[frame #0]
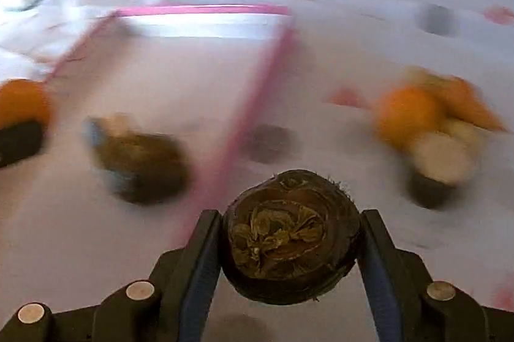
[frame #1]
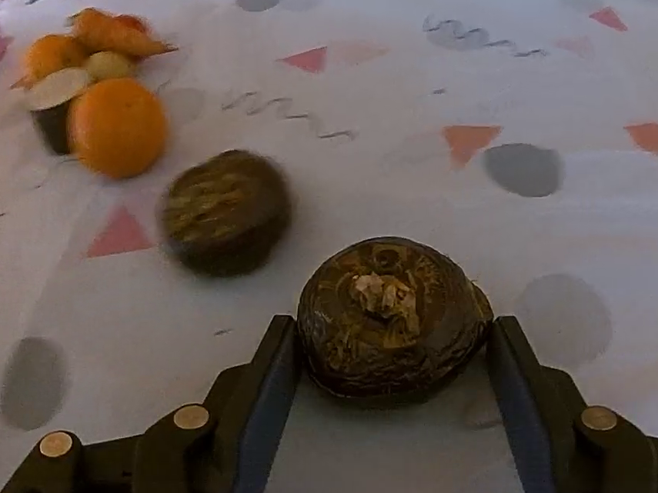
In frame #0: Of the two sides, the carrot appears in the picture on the right.
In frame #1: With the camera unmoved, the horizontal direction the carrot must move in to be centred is right.
